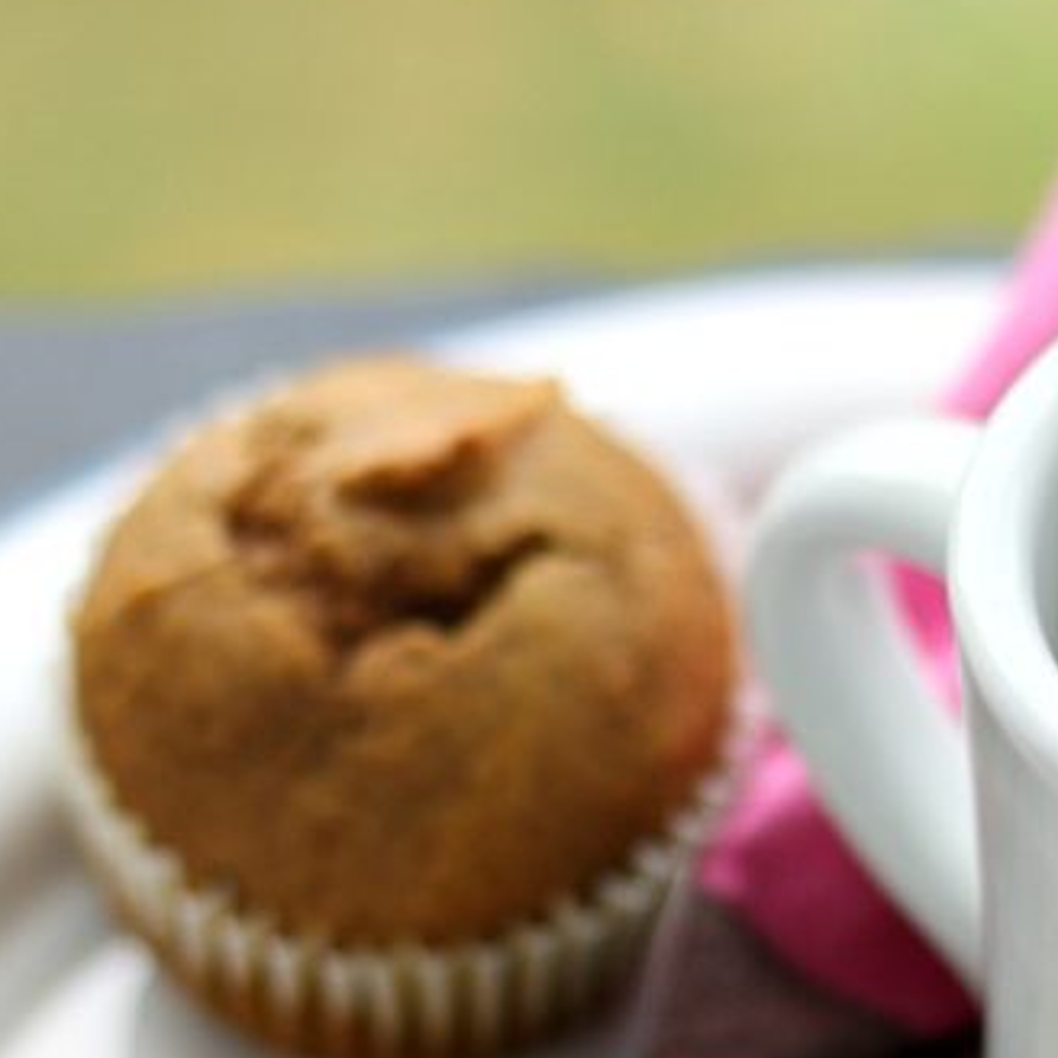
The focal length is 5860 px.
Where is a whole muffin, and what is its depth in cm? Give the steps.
Position in the image: (398, 711)
Edge pixels: (324, 1056), (475, 375)
Span in pixels = √((475 − 324)² + (1056 − 375)²) = 698 px
Real span ≈ 6.9 cm
Distance from the camera = focal length × real span ÷ span in pixels = 5860 × 6.9 ÷ 698 = 57.9 cm
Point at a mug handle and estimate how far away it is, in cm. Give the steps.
Position in the image: (872, 659)
Edge pixels: (840, 433), (966, 975)
Span in pixels = √((966 − 840)² + (975 − 433)²) = 556 px
Real span ≈ 5.2 cm
Distance from the camera = focal length × real span ÷ span in pixels = 5860 × 5.2 ÷ 556 = 54.8 cm
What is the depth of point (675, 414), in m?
0.643
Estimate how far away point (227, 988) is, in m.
0.590
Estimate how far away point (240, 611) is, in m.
0.574
